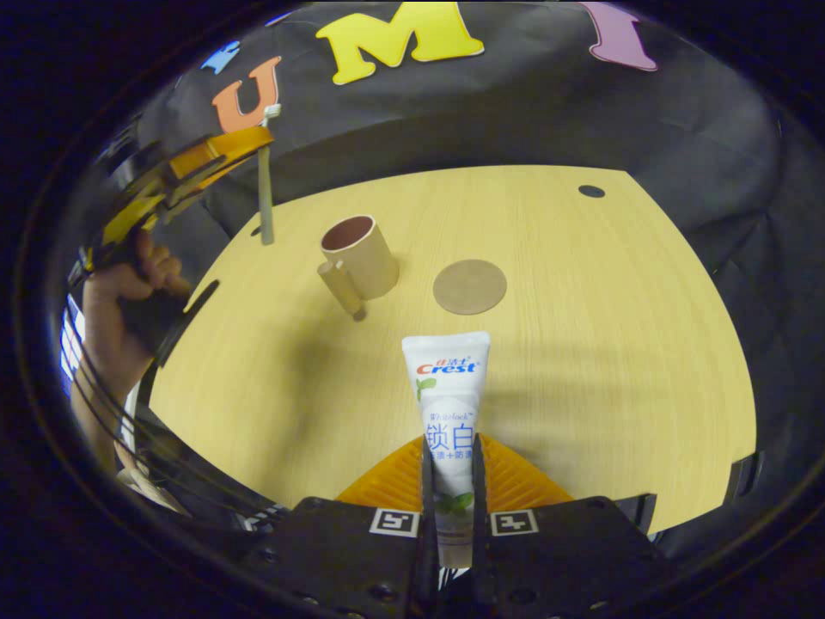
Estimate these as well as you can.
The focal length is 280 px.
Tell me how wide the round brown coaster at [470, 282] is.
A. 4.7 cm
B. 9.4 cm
B. 9.4 cm
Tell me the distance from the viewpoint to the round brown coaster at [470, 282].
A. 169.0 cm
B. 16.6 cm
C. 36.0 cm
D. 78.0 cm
C. 36.0 cm
